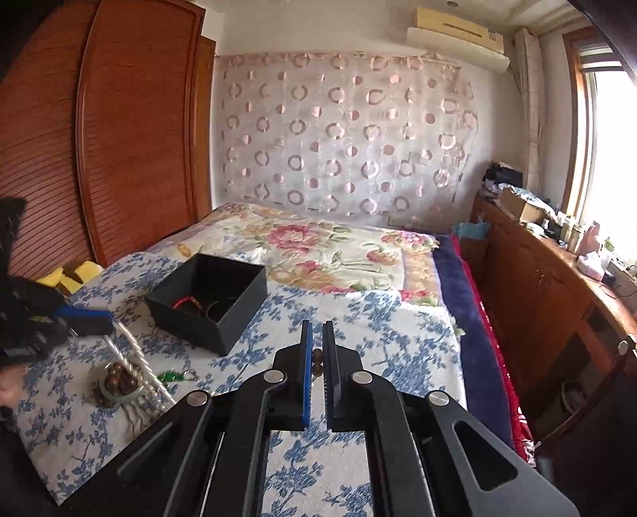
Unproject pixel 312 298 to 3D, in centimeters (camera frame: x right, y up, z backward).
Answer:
(-0.7, -4.6, -37.6)

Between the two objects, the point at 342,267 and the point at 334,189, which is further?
the point at 334,189

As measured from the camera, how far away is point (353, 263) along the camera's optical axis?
1.062 meters

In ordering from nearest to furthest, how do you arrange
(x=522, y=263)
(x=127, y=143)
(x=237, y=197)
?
(x=127, y=143) < (x=522, y=263) < (x=237, y=197)

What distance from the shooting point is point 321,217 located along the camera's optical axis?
7.266 ft

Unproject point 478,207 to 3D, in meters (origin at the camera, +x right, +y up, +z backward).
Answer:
(1.363, 0.517, -1.709)

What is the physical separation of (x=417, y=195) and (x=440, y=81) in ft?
3.470

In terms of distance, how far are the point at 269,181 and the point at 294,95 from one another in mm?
841

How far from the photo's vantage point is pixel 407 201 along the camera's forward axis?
6.421 ft

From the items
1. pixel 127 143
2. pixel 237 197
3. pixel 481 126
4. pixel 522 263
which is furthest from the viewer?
pixel 237 197

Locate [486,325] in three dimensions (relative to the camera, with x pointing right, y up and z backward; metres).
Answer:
(0.613, -0.207, -0.717)

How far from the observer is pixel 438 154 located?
168.7 centimetres

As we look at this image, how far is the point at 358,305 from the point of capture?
36.6cm

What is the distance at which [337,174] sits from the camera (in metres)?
1.995

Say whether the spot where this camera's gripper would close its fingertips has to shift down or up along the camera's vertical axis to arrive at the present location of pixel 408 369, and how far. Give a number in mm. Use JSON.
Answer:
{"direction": "down", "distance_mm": 86}

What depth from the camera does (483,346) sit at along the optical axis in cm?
62.3

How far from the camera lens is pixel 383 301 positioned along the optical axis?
685 millimetres

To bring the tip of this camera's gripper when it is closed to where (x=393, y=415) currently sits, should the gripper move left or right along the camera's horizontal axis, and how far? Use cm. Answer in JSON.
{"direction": "right", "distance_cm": 2.1}

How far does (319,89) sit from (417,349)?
6.887 ft

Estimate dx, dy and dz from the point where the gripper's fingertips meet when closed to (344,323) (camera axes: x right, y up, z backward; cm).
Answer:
(3.7, -4.0, -20.1)

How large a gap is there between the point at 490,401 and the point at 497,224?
1.426 m

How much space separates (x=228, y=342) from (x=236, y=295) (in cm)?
10.5

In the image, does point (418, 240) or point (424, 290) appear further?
point (418, 240)

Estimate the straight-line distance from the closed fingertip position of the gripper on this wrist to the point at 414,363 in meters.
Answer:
0.202

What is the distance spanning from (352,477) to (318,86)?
2257 millimetres

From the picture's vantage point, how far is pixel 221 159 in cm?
211.8

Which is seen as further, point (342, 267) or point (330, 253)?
point (330, 253)
